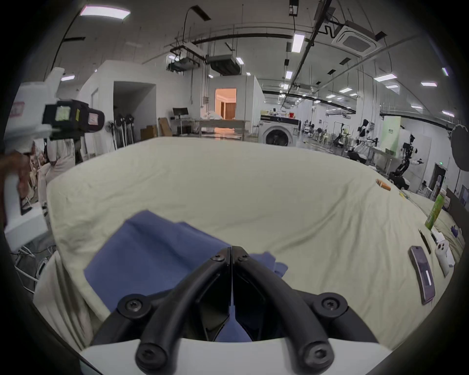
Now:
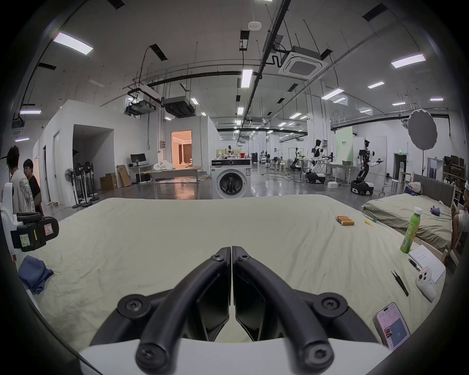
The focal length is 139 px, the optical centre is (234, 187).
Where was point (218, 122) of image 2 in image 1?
[263, 84]
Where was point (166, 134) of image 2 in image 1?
[210, 90]
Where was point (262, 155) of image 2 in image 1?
[306, 124]
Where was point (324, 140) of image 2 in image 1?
[371, 122]
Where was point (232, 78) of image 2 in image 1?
[282, 41]
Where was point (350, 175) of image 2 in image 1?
[390, 165]
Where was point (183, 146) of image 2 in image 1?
[226, 104]
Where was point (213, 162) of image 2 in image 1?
[262, 116]
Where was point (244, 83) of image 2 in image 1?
[295, 48]
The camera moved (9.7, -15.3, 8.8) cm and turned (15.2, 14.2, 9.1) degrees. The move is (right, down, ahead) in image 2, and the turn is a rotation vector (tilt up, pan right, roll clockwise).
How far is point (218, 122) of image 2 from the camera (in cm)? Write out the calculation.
In image 1: (263, 84)
Lens distortion: too large to triangulate
Depth by eye: about 841.3 cm
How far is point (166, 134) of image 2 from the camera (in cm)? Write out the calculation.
In image 1: (210, 90)
Lens distortion: too large to triangulate
Depth by eye: about 635.8 cm
